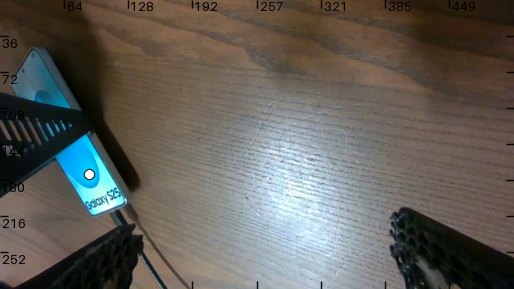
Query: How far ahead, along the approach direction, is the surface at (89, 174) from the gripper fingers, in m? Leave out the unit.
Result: 0.122
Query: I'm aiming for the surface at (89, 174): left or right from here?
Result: left
